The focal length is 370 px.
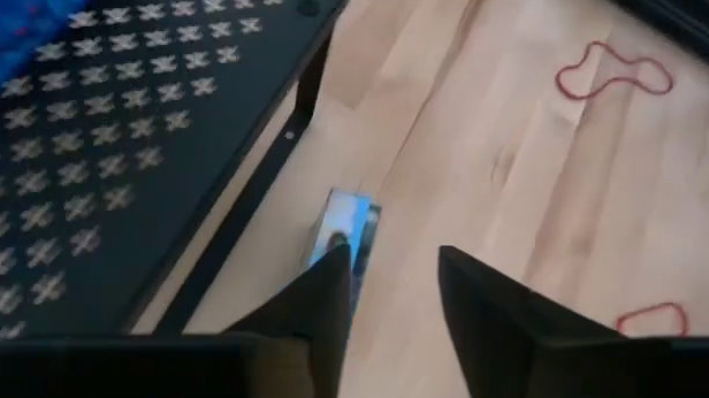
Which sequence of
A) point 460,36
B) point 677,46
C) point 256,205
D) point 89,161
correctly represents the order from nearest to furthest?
point 89,161, point 256,205, point 460,36, point 677,46

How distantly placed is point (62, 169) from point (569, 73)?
397mm

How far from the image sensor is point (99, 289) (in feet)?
0.373

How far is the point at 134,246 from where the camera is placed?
119 mm

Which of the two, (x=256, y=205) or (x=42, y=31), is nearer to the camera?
(x=42, y=31)

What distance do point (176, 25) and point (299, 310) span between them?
0.125 m

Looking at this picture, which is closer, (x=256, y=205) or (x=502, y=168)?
(x=256, y=205)

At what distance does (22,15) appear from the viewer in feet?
0.369

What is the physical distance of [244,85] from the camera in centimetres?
13.9

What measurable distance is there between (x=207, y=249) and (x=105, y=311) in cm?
14.0

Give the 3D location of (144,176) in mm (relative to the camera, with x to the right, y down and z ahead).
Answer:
(-70, -7, 124)

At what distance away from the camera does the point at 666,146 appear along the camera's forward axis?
1.165 feet

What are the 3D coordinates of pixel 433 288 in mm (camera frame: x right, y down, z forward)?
(58, 66, 274)

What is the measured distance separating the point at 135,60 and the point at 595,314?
1.142ft

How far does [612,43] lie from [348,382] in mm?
412

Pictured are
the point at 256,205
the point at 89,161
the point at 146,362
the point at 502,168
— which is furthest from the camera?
the point at 502,168

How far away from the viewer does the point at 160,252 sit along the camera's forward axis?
120mm

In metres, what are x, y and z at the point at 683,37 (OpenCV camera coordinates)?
(0.353, -0.174, 0.388)

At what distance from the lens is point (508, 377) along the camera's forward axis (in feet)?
0.213

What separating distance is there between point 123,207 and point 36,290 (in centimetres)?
3.2

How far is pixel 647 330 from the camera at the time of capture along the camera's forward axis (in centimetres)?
30.0

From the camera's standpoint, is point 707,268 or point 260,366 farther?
point 707,268

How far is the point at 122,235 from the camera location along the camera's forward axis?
11.9cm
